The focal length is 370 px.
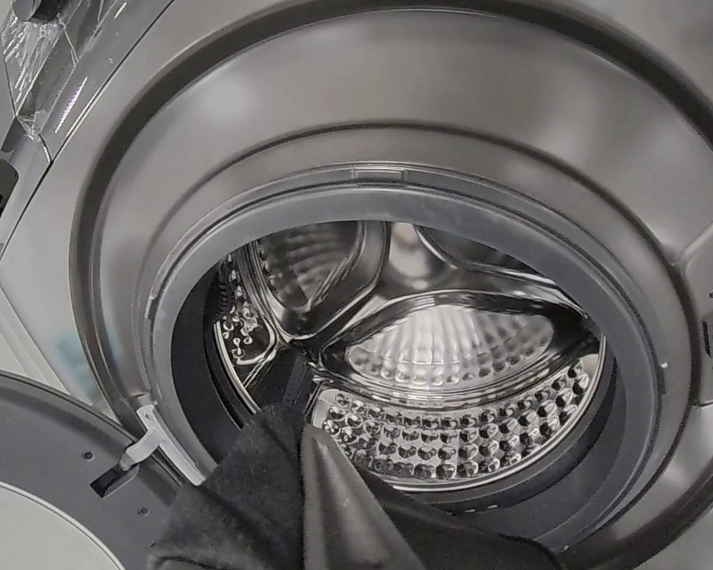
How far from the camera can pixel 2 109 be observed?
158mm

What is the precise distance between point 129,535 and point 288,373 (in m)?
0.300

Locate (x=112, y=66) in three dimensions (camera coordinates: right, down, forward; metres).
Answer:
(-0.116, -0.106, 0.136)

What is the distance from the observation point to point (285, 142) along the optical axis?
15.3cm

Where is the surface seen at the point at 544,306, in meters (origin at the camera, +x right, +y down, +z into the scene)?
(0.240, 0.031, 0.463)

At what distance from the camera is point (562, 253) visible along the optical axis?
0.140 meters

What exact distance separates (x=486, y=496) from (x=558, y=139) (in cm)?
29.6

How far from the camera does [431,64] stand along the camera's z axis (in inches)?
4.89

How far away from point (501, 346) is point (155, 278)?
0.443 m

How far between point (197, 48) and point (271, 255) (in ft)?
1.344

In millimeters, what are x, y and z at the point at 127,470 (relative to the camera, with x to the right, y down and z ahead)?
(-178, 159, 255)

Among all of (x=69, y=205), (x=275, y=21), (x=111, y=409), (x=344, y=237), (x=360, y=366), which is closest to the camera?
(x=275, y=21)

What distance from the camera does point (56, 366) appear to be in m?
0.292

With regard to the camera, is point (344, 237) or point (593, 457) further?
point (344, 237)

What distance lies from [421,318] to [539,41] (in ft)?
1.395

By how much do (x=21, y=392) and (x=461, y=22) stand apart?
1.187ft

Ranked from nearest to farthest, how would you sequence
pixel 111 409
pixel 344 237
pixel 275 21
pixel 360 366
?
1. pixel 275 21
2. pixel 111 409
3. pixel 344 237
4. pixel 360 366

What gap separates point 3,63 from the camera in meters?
0.148

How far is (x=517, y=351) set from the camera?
497 millimetres

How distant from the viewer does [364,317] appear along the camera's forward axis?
53.1cm

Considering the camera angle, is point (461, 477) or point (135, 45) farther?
point (461, 477)

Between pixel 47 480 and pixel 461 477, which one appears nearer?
pixel 47 480

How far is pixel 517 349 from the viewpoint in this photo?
0.496m
